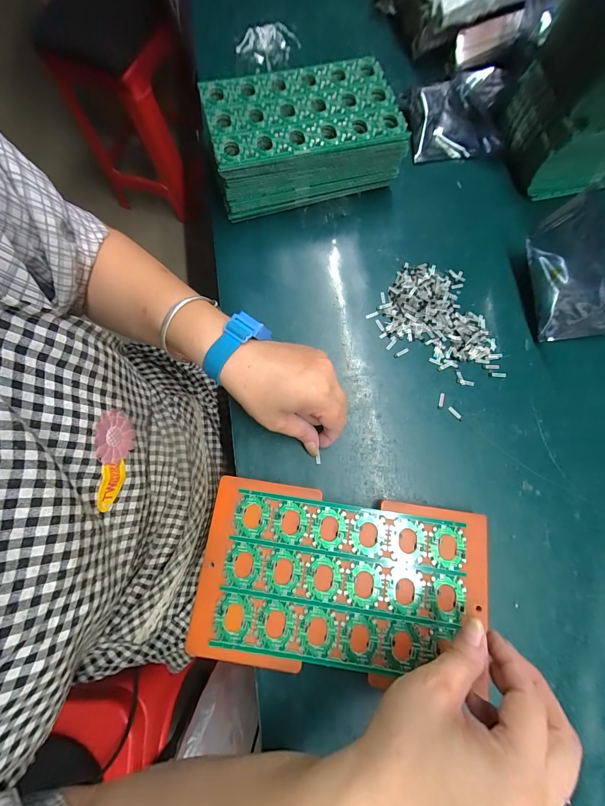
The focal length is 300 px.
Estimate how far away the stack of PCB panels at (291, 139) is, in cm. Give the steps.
Edge pixels: (212, 154), (401, 111)
Real size: about 23.0 cm
Size in the image = sqrt((401 - 212)^2 + (154 - 111)^2) = 194 px
Distance = focal length * real size / size in the image = 300 * 23.0 / 194 = 35.6 cm
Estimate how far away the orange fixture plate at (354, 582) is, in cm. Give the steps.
Edge pixels: (201, 566), (488, 609)
Real size: about 24.5 cm
Size in the image = sqrt((488 - 201)^2 + (609 - 566)^2) = 290 px
Distance = focal length * real size / size in the image = 300 * 24.5 / 290 = 25.3 cm
